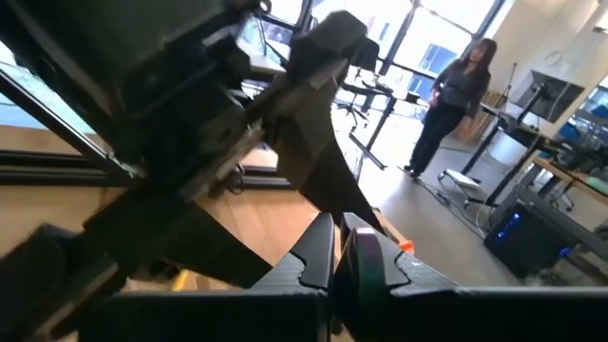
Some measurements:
**Question:** How far into the scene is the slim handle @ (359, 258), counting from the camera? Spell it out.
**Answer:** Seven centimetres

**Question:** Work out whether pixel (388, 196) or pixel (179, 134) is the more distant one.
**Answer:** Pixel (388, 196)

**Question:** Measure pixel (179, 134) to pixel (551, 174), straight line. Spell it out.
**Answer:** Three hundred fifty centimetres

**Question:** How much farther than pixel (389, 152) is pixel (444, 39) from the camera? Spell it out.
**Answer:** Seventy-nine centimetres

**Question:** Which is nearer in depth, pixel (551, 174) or pixel (469, 140)?
**Answer:** Pixel (551, 174)

**Question:** Based on this photo, what's the distance between the slim handle @ (359, 258) and pixel (469, 140)? Spell it out.
**Answer:** Five hundred twenty-nine centimetres

**Question:** how far apart pixel (531, 160) and pixel (388, 196)
Spell it out.
**Answer:** One hundred thirty-eight centimetres

